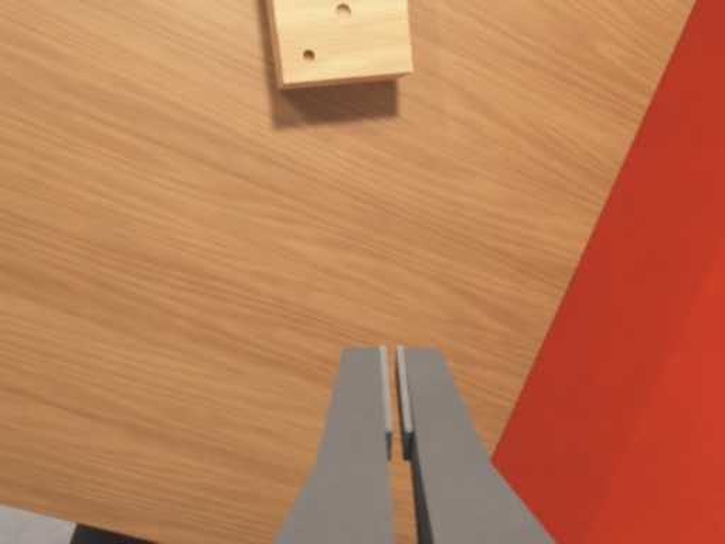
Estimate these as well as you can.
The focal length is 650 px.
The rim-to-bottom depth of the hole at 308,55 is 0.6 cm.
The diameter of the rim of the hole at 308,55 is 0.8 cm.
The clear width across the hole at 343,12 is 1.0 cm.
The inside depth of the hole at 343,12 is 0.4 cm.
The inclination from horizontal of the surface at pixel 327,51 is 0 degrees.
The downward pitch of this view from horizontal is 74 degrees.
